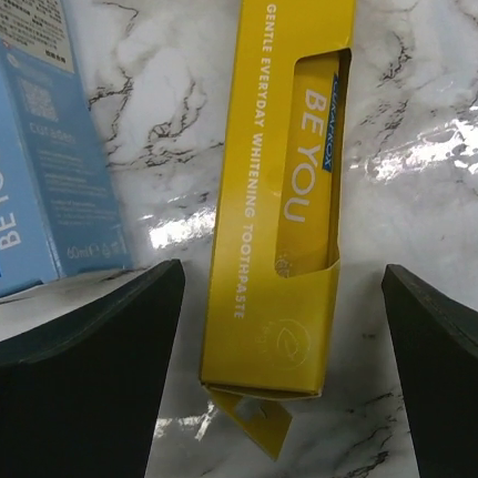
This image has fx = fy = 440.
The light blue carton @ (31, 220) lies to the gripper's left.
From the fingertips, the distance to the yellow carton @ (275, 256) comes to 3.6 cm.
